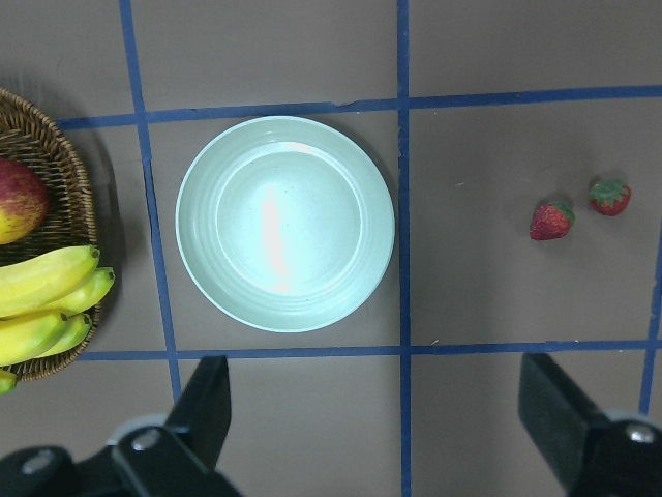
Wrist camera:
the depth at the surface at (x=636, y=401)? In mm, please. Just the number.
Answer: 486
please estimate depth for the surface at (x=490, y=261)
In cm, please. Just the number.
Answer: 45.8
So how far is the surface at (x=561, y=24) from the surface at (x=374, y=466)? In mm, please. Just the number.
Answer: 462
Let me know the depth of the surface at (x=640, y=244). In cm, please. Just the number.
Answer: 44.8
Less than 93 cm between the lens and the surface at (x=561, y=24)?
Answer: Yes.
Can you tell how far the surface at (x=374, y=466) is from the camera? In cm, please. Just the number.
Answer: 51.8
